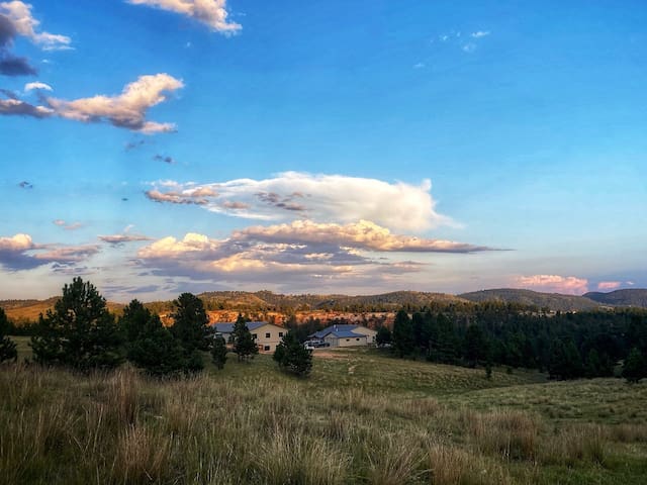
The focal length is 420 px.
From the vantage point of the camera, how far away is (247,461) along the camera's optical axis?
443 cm

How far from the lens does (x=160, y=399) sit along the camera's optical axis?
7371 millimetres

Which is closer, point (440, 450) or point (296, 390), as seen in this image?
point (440, 450)

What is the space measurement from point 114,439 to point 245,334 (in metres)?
53.5

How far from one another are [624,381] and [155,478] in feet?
177

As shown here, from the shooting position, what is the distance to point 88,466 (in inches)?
150

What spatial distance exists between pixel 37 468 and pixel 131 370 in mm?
6059

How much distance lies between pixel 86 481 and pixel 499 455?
221 inches

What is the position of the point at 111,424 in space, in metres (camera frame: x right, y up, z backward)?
(-2.70, -2.32, -5.39)

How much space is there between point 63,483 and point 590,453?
7.64 metres

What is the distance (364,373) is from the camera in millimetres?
58250

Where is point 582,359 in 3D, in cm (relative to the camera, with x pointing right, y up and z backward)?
(4144, -1866, -6769)

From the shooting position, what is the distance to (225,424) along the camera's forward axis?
5875 mm

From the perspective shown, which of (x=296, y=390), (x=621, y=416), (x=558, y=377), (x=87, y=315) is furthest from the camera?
(x=558, y=377)

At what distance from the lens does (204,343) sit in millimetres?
49469

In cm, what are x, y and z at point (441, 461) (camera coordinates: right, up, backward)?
(134, -250, -484)

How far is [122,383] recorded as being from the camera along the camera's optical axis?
6.92 m

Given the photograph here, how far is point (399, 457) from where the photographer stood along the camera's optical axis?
4.78 metres

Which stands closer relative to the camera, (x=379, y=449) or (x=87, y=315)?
(x=379, y=449)

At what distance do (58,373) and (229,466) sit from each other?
846 cm

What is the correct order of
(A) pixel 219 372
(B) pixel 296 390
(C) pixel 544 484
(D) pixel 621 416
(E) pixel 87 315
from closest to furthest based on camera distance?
1. (C) pixel 544 484
2. (B) pixel 296 390
3. (D) pixel 621 416
4. (E) pixel 87 315
5. (A) pixel 219 372

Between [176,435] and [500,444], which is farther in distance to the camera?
[500,444]

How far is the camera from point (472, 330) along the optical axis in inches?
2958
